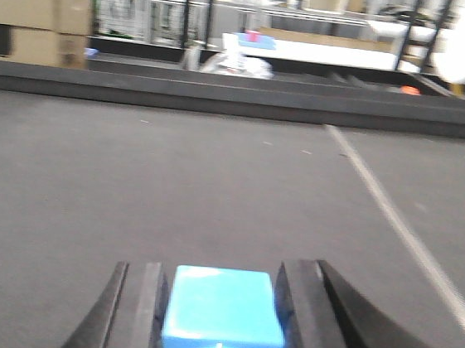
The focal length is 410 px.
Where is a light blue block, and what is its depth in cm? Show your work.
Pixel: (223, 340)
Edge pixels: (162, 329), (280, 329)
Size in pixels = 280 - 162 = 118 px
Physical size ≈ 2.8 cm
Distance from the camera = focal length * physical size / size in pixels = 410 * 2.8 / 118 = 9.7 cm
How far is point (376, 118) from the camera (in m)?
1.087
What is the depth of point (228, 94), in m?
1.043
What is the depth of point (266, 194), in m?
0.745
